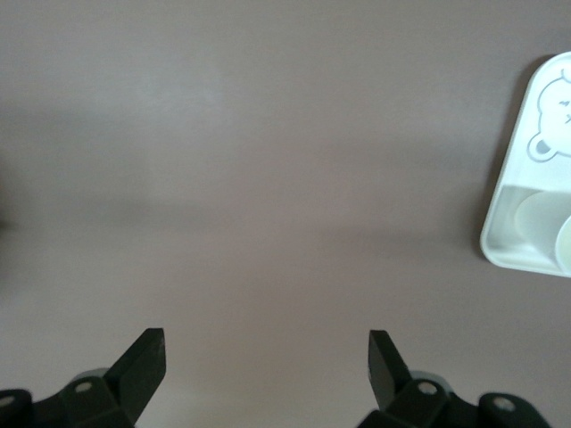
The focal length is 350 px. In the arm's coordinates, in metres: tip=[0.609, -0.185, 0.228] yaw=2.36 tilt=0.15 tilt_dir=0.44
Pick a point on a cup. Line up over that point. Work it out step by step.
Cup: pixel (542, 218)
Spot straight below the gripper: (289, 224)
Offset right in the picture ≈ 0.246 m
Offset up in the picture ≈ 0.016 m
Picture right, in the arm's axes = (cos(yaw), sin(yaw)) = (cos(2.36), sin(2.36)) = (-0.710, 0.704)
Picture up, in the arm's axes = (-sin(yaw), cos(yaw)) = (-0.704, -0.710)
Move = offset right × picture right + offset up × picture up = 0.246 × (-0.710, 0.704) + 0.016 × (-0.704, -0.710) = (-0.186, 0.162) m
New position = tip + move = (0.609, -0.185) + (-0.186, 0.162) = (0.423, -0.023) m
Distance to move = √((-0.186)² + 0.162²) = 0.247 m
Lined up already (within 0.02 m)? 0.247 ≥ 0.02, so no
